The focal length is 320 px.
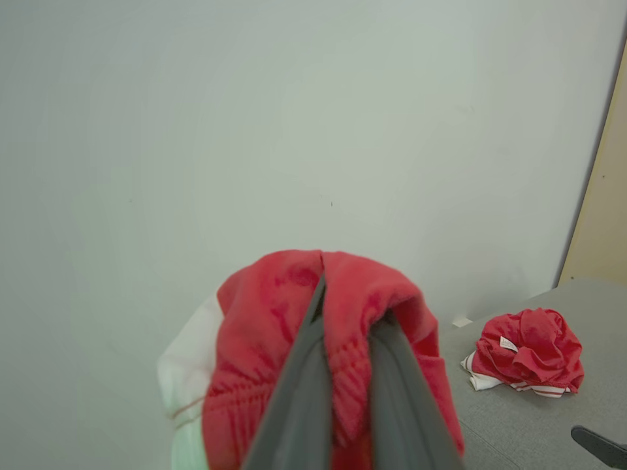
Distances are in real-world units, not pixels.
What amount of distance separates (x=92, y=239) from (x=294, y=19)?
48.0 centimetres

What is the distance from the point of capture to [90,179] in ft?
1.534

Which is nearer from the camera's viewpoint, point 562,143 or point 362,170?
point 362,170

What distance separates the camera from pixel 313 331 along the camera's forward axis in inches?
3.10

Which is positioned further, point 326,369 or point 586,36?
point 586,36

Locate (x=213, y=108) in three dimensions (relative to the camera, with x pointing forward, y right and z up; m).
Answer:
(0.526, -0.157, 0.202)

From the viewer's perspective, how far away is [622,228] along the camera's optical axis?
4.002ft

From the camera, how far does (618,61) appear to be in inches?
50.54

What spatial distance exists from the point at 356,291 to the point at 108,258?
52.9 cm

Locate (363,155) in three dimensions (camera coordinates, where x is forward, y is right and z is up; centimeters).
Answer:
(70.0, 11.1, 17.5)

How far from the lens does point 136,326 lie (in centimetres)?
54.7

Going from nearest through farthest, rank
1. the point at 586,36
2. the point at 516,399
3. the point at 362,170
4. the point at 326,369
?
the point at 326,369 → the point at 516,399 → the point at 362,170 → the point at 586,36

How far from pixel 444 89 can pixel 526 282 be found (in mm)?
1016

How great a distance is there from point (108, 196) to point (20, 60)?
0.608 feet

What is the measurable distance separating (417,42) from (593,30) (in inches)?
39.37

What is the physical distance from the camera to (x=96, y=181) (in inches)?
18.59

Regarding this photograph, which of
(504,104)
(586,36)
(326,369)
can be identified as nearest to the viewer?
(326,369)

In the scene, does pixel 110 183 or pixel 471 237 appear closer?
pixel 110 183

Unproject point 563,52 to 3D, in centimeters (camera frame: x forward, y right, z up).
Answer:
(102.4, 86.7, 63.9)

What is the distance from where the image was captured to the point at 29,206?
44.0cm

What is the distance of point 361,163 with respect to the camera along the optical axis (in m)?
0.703

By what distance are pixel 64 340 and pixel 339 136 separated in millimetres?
588

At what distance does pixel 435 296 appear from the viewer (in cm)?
98.1
